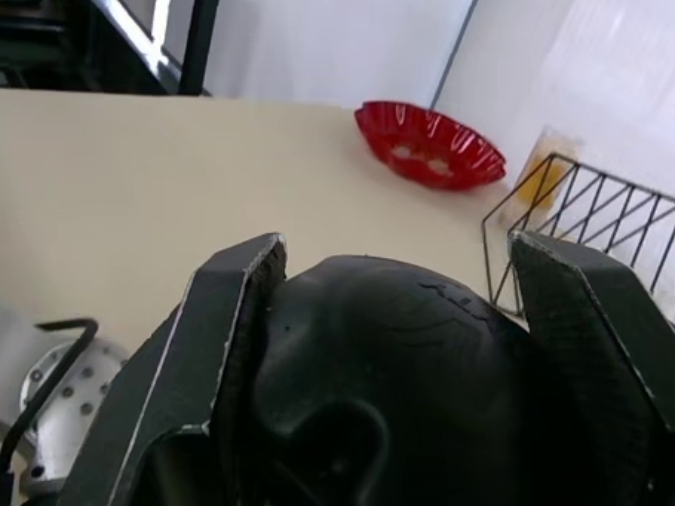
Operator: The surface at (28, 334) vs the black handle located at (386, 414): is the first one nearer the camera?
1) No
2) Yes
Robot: 1)
